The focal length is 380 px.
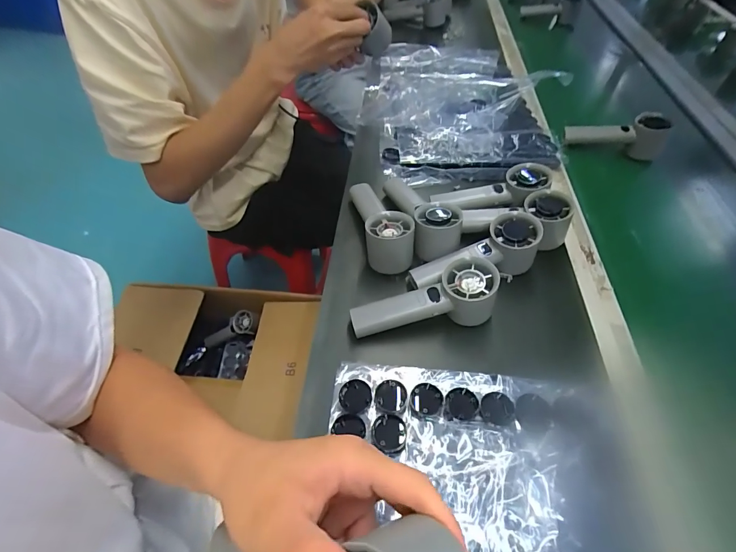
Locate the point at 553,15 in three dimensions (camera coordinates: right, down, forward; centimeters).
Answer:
(54.9, -77.3, 111.3)

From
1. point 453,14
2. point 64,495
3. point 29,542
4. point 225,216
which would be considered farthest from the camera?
point 453,14

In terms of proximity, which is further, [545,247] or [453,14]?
[453,14]

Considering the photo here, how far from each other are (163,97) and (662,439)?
69.8 centimetres

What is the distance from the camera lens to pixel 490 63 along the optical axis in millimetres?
773

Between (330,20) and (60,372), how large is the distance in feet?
1.579

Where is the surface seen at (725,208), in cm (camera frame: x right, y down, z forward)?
(154.9, -29.4, 162.7)

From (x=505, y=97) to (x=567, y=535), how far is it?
59.5 cm

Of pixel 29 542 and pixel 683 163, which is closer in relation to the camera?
pixel 29 542

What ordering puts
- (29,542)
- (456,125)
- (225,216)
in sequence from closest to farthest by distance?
(29,542), (456,125), (225,216)

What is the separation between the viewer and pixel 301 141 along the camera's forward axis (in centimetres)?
84.3

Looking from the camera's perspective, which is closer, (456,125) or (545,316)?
(545,316)

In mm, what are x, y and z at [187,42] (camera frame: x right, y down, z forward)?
(-266, -345, 555)

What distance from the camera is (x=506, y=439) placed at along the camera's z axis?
1.064 feet

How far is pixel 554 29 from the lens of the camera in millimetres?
1126

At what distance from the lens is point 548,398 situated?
341 mm

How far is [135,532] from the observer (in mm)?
287

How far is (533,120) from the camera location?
686 mm

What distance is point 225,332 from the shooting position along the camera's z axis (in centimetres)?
96.1

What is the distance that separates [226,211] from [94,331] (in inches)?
20.15

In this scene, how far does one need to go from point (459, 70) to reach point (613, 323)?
639mm

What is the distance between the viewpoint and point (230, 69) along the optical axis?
654 millimetres

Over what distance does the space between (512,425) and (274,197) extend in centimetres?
69.8
